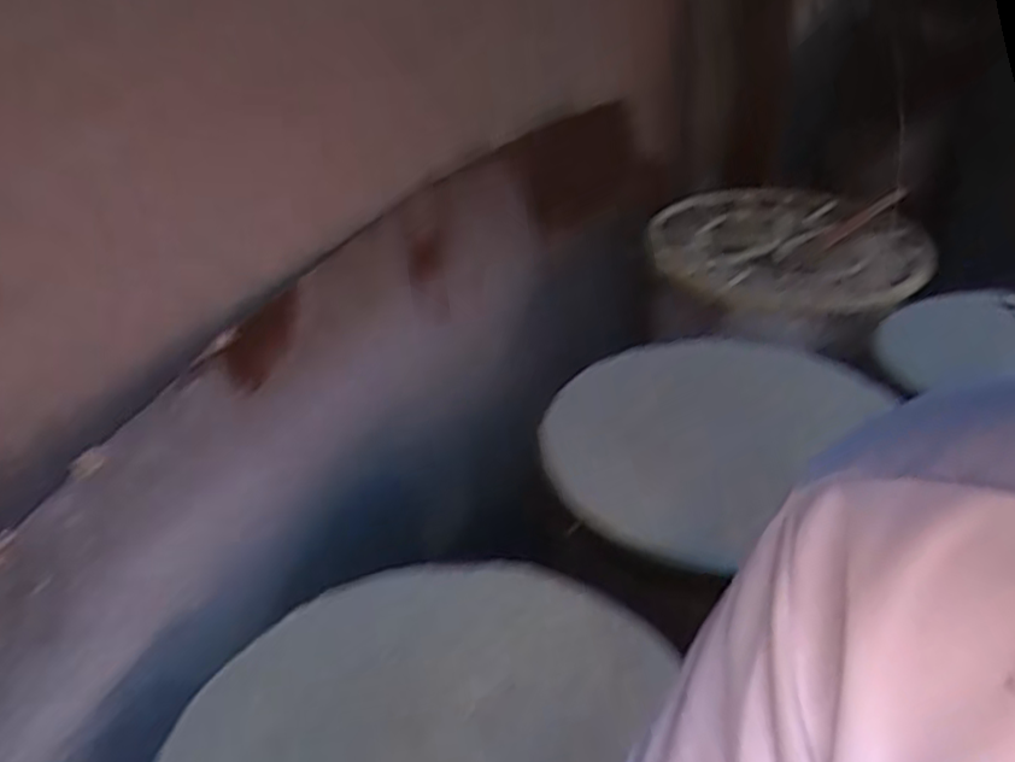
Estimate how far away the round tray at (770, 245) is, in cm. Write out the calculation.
Opposite edges: (645, 240), (937, 258)
Real span ≈ 44.9 cm
Apparent span = sqrt((937 - 645)^2 + (258 - 240)^2) = 293 px
Focal length ≈ 820 px
Distance = focal length * real span / apparent span = 820 * 44.9 / 293 = 125.7 cm
